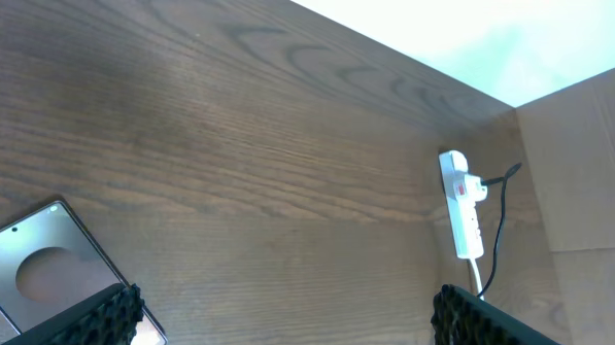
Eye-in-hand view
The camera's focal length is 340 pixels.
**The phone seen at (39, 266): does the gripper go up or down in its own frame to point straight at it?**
Go down.

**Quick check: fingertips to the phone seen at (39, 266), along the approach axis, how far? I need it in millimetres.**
About 144 millimetres along the axis.

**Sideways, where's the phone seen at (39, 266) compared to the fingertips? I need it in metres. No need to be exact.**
From here, 0.20 metres left.

